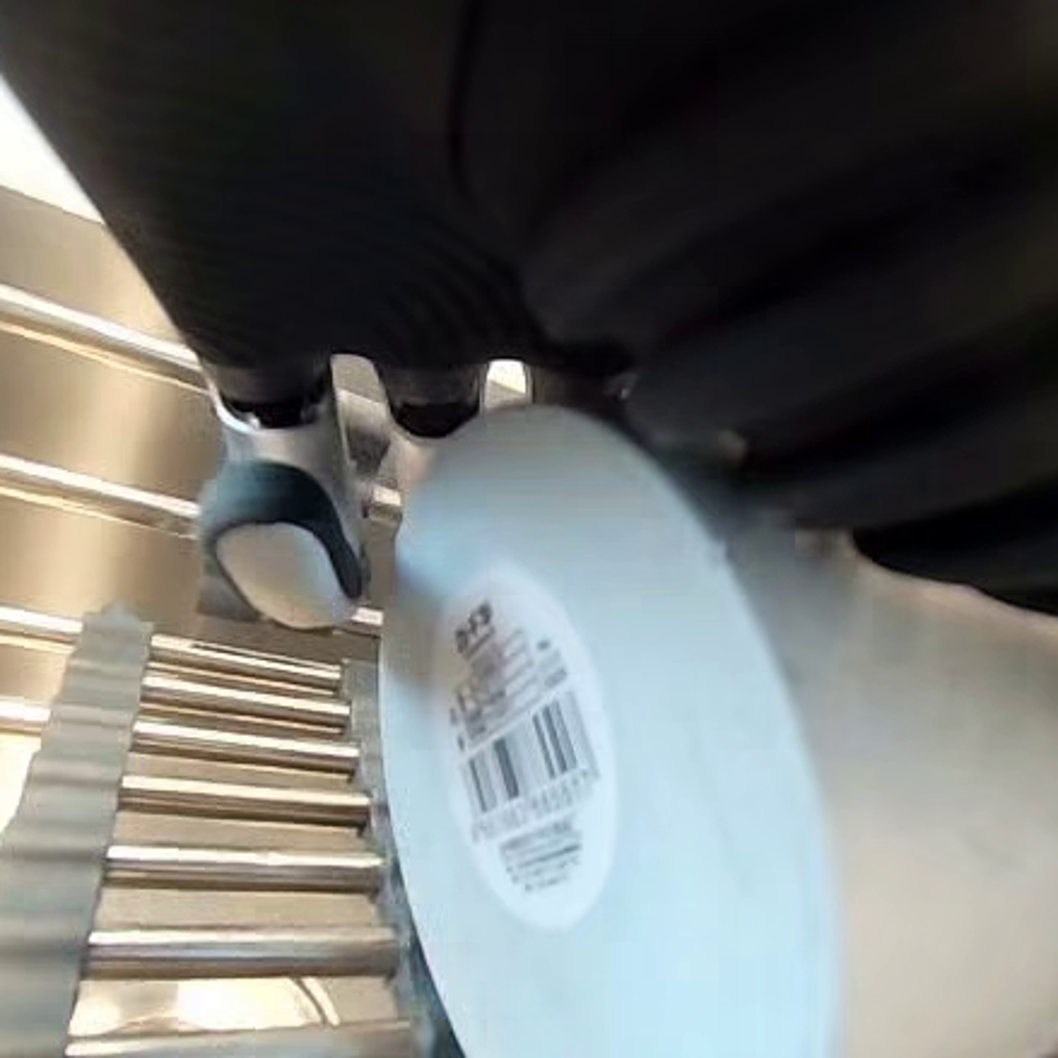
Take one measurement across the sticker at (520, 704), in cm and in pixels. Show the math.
True size ≈ 4.9 cm
Edges: (500, 573), (554, 925)
Size in the image = √((554 − 500)² + (925 − 573)²) = 356 px
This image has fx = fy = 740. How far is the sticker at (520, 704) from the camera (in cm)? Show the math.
Depth = focal length × true size ÷ size in the image = 740 × 4.9 ÷ 356 = 10.2 cm
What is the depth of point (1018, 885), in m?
0.077
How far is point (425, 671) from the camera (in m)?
0.126
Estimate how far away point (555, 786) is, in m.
0.099
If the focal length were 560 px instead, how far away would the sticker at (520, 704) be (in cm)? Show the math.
Depth = focal length × true size ÷ size in the image = 560 × 4.9 ÷ 356 = 7.7 cm
